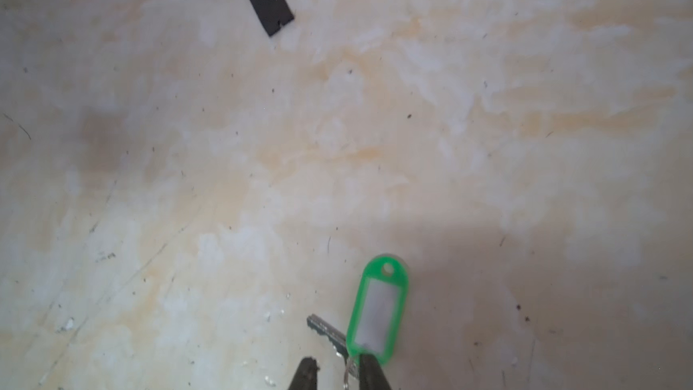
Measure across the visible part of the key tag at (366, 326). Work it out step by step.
Real span ≈ 2.3 cm
Edge pixels: (349, 322), (397, 334)
Span in pixels = √((397 − 349)² + (334 − 322)²) = 49 px
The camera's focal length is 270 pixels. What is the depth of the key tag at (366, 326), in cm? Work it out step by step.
Depth = focal length × real span / span in pixels = 270 × 2.3 / 49 = 12.7 cm
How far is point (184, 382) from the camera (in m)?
0.148
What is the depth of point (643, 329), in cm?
10.9
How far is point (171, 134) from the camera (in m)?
0.184
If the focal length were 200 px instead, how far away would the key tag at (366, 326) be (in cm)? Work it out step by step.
Depth = focal length × real span / span in pixels = 200 × 2.3 / 49 = 9.4 cm
